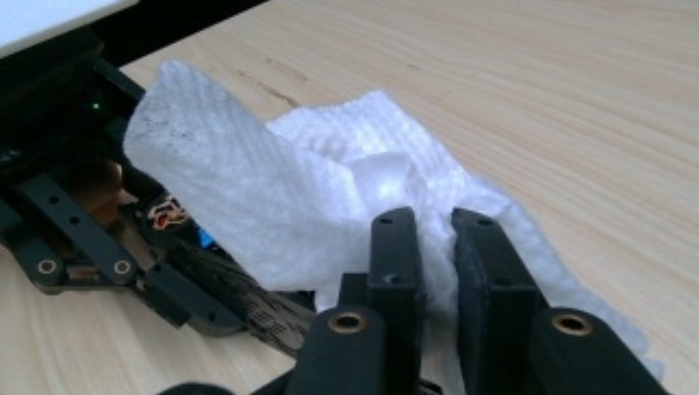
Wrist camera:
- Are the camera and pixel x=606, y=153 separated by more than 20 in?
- no
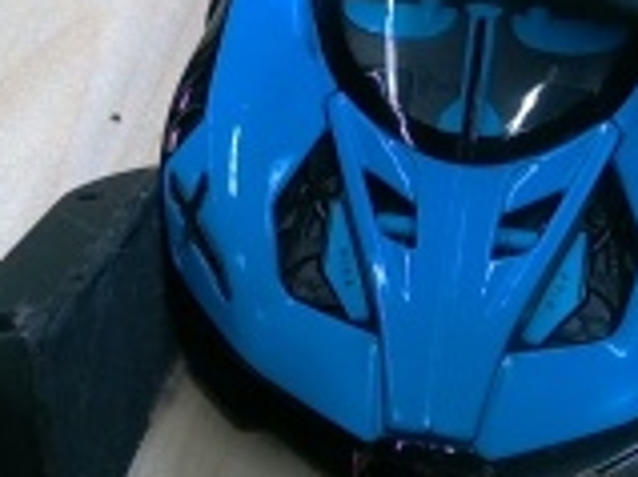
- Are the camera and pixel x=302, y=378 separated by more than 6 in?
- no
